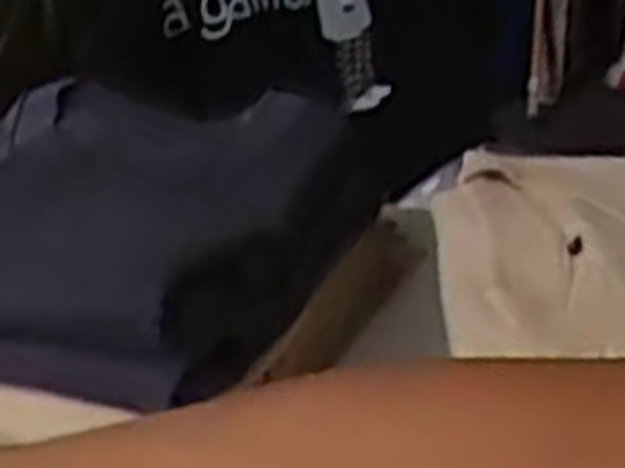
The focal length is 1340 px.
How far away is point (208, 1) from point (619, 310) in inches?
39.66

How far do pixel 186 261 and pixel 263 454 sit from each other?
0.289 metres

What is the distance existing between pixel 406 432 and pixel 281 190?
47.2cm

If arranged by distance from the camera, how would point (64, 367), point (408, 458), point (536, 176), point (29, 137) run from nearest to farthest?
point (408, 458)
point (64, 367)
point (536, 176)
point (29, 137)

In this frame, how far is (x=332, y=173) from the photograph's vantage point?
2.716 feet

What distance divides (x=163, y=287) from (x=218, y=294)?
0.131ft

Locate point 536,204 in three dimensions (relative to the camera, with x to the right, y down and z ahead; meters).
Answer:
(0.115, -0.016, 0.715)

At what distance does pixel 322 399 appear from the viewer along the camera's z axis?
13.52 inches

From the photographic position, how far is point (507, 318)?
2.036 ft

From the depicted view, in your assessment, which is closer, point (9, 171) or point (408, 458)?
point (408, 458)

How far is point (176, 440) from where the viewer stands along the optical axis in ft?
1.175

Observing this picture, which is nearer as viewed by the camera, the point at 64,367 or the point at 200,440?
the point at 200,440

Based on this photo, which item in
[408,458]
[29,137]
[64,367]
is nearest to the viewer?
[408,458]

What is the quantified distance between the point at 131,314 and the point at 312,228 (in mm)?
211

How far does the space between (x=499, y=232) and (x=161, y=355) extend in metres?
0.181

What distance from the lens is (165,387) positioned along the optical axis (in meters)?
0.621

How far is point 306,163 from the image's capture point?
0.817 metres

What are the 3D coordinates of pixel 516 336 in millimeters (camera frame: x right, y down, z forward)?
(89, 45, 614)

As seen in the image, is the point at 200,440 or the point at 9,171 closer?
the point at 200,440

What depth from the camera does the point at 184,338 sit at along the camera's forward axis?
0.621m

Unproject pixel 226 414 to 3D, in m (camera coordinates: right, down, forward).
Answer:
(-0.023, 0.048, 0.356)

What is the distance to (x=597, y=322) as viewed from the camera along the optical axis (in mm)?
628

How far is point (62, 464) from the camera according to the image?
37.4cm
